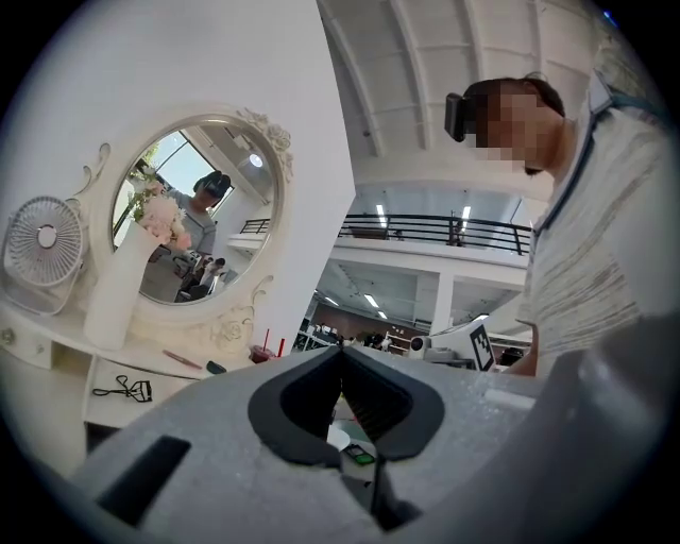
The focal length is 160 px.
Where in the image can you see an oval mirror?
(202, 214)

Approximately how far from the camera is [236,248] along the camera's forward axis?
18.45 inches

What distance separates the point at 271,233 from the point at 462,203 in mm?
4981

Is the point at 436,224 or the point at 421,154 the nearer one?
the point at 436,224

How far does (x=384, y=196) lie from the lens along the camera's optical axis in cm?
439.6

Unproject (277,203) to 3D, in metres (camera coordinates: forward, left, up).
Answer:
(0.556, 0.235, 0.244)

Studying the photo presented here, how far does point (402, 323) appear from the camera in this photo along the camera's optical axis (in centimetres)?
501.9

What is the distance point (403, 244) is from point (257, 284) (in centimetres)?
272.7

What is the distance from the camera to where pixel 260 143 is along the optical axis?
438 mm

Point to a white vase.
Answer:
(117, 286)

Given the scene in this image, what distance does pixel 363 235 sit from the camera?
12.059 ft

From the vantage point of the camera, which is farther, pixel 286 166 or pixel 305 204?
pixel 305 204

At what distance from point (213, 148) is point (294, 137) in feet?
1.002

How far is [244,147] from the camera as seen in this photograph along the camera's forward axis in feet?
1.348

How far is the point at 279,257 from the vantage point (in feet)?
1.923

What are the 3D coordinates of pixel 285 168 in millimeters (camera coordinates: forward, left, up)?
(513, 201, 365)

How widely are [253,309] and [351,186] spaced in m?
1.024

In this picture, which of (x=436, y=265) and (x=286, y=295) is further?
(x=436, y=265)

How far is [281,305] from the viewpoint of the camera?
644 mm
